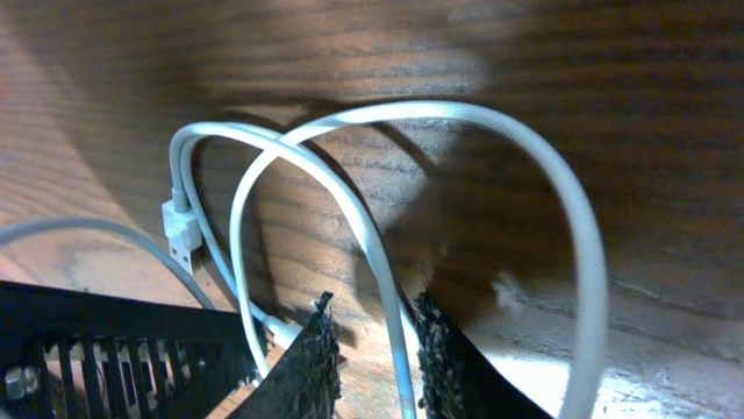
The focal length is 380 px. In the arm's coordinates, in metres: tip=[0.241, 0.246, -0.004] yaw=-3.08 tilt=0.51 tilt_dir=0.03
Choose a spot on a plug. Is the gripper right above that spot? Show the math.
Plug: at (179, 221)
Spot straight below the gripper: (380, 330)
Gap right in the picture ≈ -0.075 m
Gap up in the picture ≈ 0.015 m
Picture right, in the arm's axes = (cos(yaw), sin(yaw)) = (cos(-3.08), sin(-3.08)) = (-0.998, -0.062)
Picture up, in the arm's axes = (-sin(yaw), cos(yaw)) = (0.062, -0.998)
Move = gap right · picture right + gap up · picture up = -0.075 · (-0.998, -0.062) + 0.015 · (0.062, -0.998) = (0.076, -0.010) m
New position = tip + move = (0.241, 0.246) + (0.076, -0.010) = (0.317, 0.236) m
Distance to move = √(0.076² + (-0.010)²) = 0.077 m
Lined up (within 0.02 m)? 0.077 ≥ 0.02, so no
